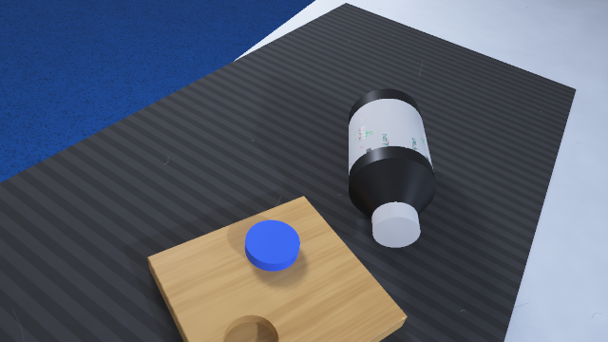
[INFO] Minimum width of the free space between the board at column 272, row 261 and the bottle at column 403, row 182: 1.7 cm
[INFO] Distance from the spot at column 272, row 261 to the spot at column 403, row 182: 9.9 cm
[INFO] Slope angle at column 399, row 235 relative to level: 90°
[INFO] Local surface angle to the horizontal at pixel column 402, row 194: 35°
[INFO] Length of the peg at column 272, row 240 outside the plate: 0.8 cm
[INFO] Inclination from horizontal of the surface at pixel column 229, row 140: 0°
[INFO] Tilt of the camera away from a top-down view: 48°
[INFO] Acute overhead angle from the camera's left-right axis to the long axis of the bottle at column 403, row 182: 86°
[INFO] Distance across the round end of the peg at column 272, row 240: 3.5 cm
